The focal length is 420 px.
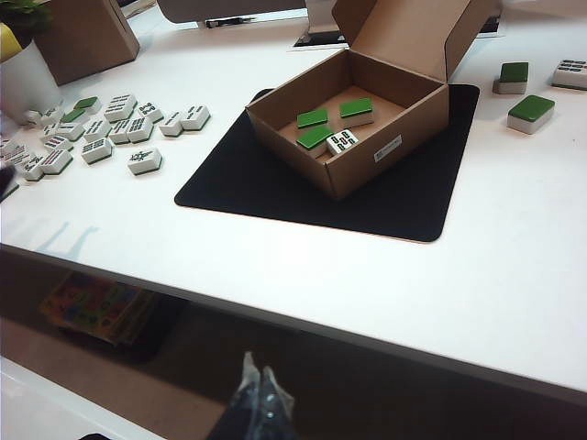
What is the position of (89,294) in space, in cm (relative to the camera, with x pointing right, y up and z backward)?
(-68.0, -24.7, -136.1)

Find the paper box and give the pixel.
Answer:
(303, 147)

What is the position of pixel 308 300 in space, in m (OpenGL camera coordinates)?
(0.010, -0.082, -0.417)

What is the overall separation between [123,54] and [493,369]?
102.9cm

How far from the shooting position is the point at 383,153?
0.496m

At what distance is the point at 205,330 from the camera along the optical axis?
1.393 metres

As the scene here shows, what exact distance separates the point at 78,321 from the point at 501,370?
1.298m

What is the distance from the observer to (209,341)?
1.360 metres

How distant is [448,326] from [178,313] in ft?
4.121

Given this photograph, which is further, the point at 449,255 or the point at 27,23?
the point at 27,23

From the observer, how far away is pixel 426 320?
0.370m

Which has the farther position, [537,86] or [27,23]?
[27,23]

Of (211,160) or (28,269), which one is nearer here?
(211,160)

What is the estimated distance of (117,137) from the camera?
729mm

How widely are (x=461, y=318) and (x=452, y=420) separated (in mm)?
816

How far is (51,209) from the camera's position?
0.654 m

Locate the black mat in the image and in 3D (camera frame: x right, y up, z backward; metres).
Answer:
(403,196), at (0.119, 0.025, -0.476)

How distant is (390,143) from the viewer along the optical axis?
1.616 ft

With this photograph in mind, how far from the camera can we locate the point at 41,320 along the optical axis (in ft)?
5.321
